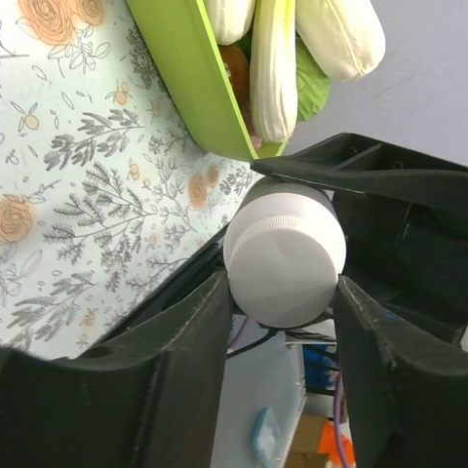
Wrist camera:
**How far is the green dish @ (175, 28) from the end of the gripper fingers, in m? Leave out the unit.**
0.256

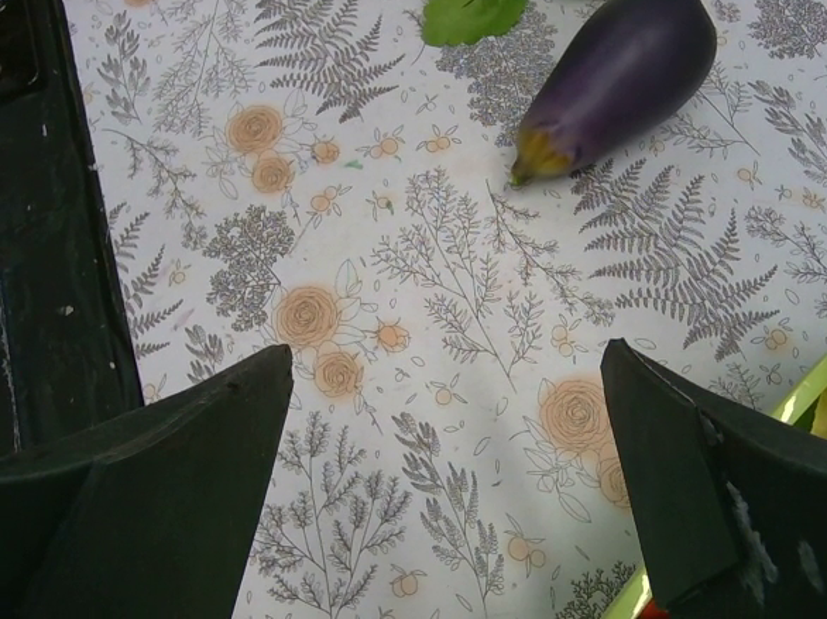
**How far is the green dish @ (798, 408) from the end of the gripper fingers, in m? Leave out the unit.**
0.166

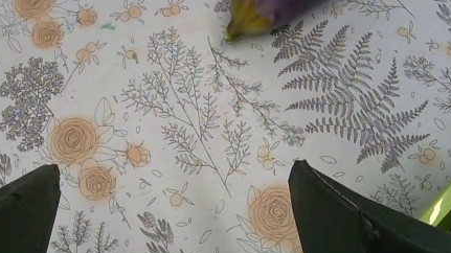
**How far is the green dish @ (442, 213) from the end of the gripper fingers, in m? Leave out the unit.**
0.163

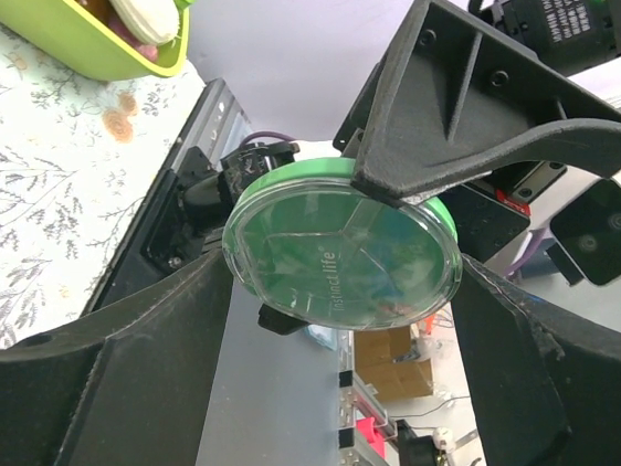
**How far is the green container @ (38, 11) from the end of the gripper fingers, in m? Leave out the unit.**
0.345

